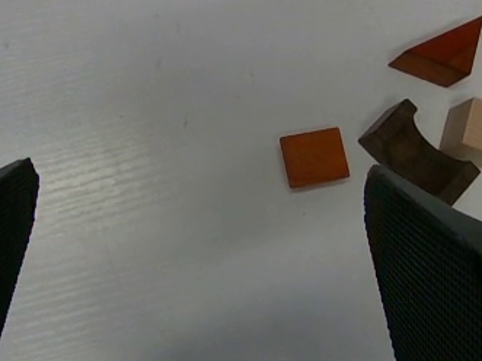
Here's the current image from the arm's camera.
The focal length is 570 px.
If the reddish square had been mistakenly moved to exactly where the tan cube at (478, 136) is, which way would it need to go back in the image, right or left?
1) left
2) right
1

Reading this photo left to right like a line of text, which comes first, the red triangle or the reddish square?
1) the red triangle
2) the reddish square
2

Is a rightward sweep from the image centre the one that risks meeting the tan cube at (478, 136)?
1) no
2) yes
2

